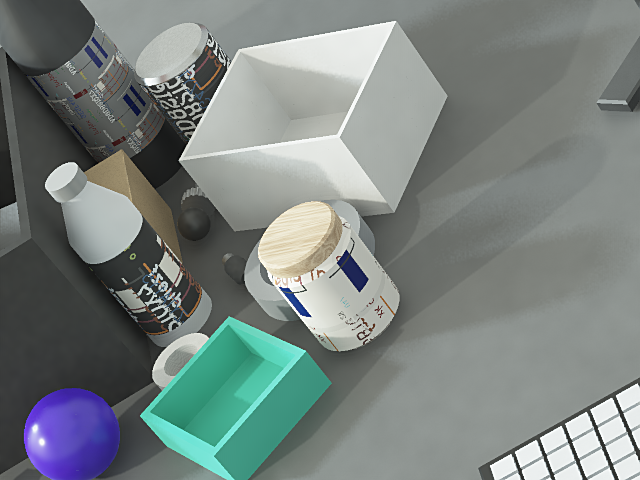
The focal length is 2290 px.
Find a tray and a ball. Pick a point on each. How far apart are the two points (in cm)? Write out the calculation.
Tray: at (236, 400), depth: about 172.1 cm
Ball: at (193, 224), depth: about 188.5 cm
Offset in the image plane: about 14.0 cm
Depth offset = 188.5 - 172.1 = 16.4 cm
Total distance = sqrt(offset in the image plane^2 + depth offset^2) = sqrt(14.0^2 + 16.4^2) = 21.6 cm
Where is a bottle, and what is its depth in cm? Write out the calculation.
Position in the image: (129, 257)
Opposite edges: (55, 169), (191, 332)
Apparent size = sqrt((191 - 55)^2 + (332 - 169)^2) = 212 px
Real size: about 17.3 cm
Distance = focal length * real size / apparent size = 2290 * 17.3 / 212 = 186.9 cm
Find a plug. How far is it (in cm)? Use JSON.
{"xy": [235, 267], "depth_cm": 181.6}
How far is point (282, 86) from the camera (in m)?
1.92
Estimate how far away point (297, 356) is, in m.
1.66
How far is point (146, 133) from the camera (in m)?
1.97
